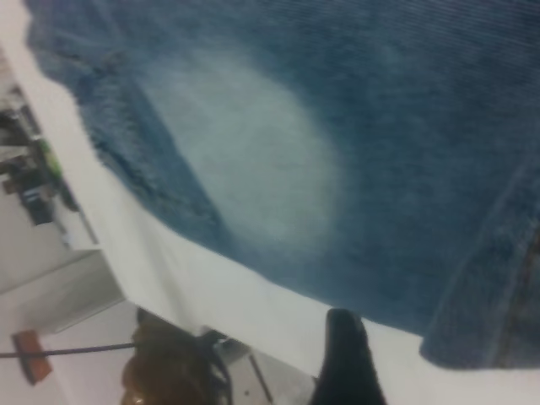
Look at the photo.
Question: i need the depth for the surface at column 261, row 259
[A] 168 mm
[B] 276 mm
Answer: B

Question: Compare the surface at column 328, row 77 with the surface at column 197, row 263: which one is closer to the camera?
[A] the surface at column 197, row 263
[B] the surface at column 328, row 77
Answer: B

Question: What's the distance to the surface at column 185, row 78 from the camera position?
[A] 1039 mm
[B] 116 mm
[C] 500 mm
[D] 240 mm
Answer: D

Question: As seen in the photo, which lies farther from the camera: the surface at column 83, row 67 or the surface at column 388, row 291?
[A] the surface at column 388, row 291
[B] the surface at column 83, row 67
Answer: B

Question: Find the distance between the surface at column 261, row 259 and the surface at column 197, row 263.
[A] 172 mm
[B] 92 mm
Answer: A

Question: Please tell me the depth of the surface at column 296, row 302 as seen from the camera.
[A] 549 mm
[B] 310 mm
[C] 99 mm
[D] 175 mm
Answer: B

